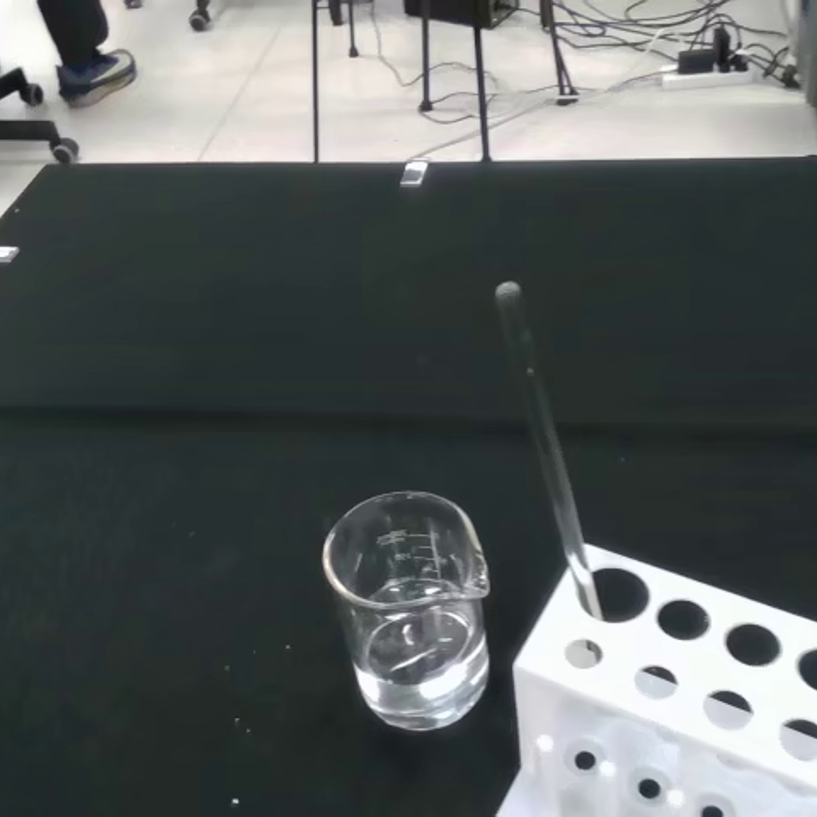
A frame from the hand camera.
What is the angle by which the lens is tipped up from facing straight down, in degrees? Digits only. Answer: 49
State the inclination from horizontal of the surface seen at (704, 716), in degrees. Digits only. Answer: 5
